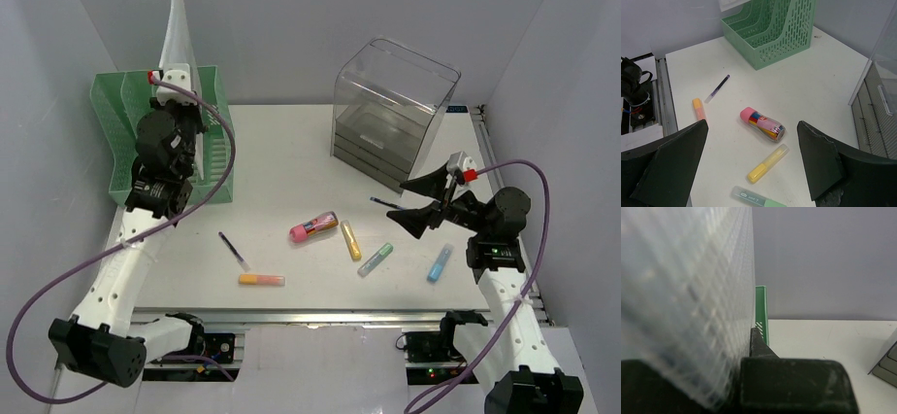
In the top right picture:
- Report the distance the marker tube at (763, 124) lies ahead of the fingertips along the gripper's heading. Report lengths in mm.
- About 151 millimeters
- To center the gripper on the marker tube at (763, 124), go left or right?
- Right
